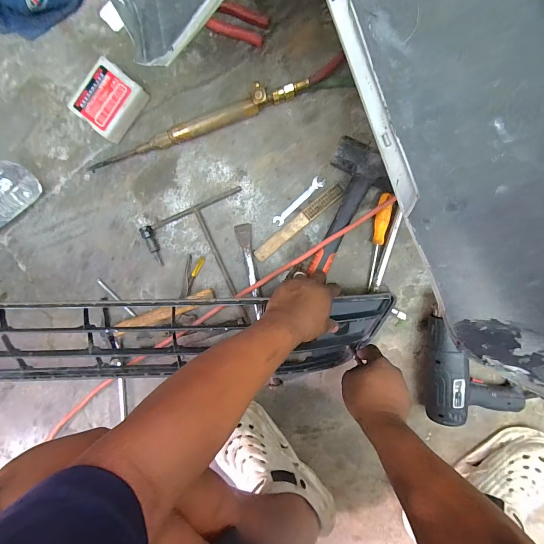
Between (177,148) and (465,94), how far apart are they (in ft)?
1.49

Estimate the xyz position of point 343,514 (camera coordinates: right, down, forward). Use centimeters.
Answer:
(14.5, 49.2, 63.6)

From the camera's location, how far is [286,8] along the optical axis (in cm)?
54.7

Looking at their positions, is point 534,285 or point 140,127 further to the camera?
point 140,127

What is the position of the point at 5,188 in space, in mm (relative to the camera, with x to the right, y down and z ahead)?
(-470, -148, 552)

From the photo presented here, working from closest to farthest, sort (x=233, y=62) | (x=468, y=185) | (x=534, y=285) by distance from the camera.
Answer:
(x=534, y=285) < (x=468, y=185) < (x=233, y=62)

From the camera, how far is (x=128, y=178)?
0.59 metres

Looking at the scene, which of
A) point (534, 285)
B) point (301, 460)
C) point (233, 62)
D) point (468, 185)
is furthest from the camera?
point (301, 460)

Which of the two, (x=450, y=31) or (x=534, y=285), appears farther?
(x=450, y=31)

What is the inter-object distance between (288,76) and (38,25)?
0.45m

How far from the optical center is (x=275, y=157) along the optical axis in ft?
1.88

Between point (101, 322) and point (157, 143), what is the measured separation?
1.126ft

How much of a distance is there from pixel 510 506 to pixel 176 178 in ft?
2.61

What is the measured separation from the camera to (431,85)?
304 millimetres

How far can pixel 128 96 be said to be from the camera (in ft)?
1.77

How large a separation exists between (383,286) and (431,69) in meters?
0.34

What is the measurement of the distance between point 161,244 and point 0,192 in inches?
11.36

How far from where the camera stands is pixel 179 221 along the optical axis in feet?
1.93

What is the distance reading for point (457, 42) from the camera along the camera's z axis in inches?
11.85

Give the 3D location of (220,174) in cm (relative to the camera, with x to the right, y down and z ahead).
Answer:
(-9.4, -17.8, 57.5)

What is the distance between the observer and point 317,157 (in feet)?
1.85

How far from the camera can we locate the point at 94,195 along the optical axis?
599 millimetres
